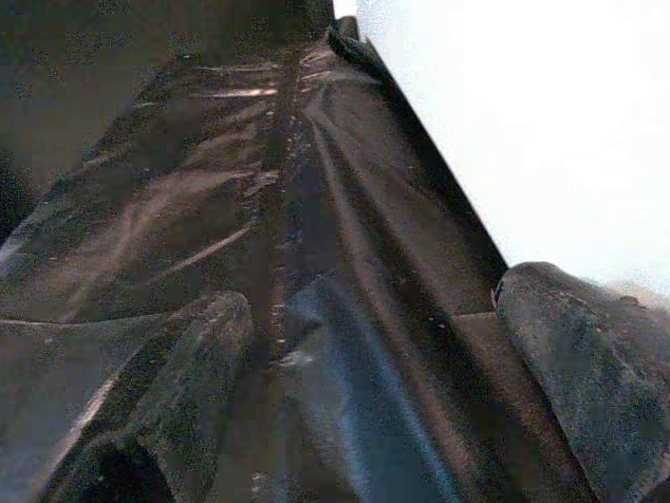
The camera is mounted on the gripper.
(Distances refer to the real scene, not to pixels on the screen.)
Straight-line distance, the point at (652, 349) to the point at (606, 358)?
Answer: 0.6 cm
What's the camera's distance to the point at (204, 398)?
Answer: 7.5 cm
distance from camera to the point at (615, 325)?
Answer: 6.7 cm
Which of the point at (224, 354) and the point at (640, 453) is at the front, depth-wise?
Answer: the point at (640, 453)
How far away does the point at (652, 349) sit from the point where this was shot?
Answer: 6.1 cm
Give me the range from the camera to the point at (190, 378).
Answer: 7.0 cm
